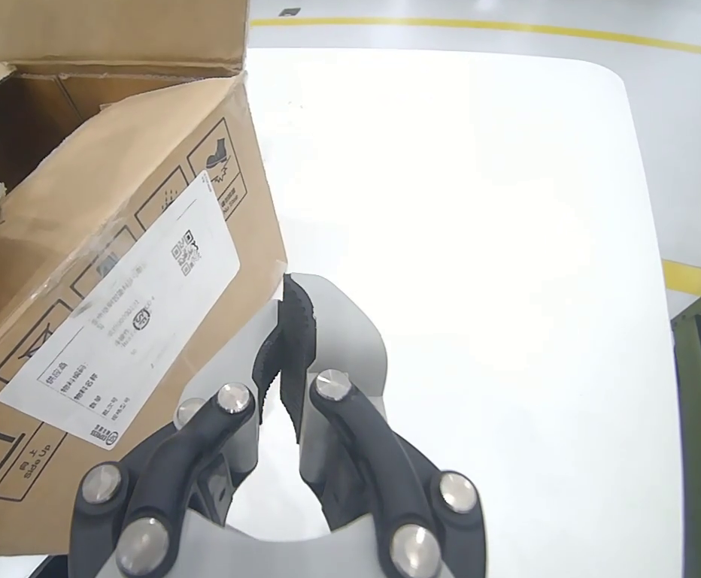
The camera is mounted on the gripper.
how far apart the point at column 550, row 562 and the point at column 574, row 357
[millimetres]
A string stretched from the point at column 550, row 562 to the point at column 574, row 357 would measure 127 millimetres.
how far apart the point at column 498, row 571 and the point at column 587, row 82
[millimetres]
A string stretched from the point at column 498, row 571 to the point at column 587, row 82 would measure 503 millimetres.
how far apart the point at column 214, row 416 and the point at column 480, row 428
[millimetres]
A string stretched from the point at column 214, row 416 to the point at column 480, row 428 would measure 203 millimetres.
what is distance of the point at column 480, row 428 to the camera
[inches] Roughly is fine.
The point at column 480, row 428 lies at roughly 9 inches from the camera.
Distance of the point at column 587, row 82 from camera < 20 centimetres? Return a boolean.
false
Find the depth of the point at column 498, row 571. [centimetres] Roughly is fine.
The estimated depth of the point at column 498, row 571 from the camera is 19 centimetres.
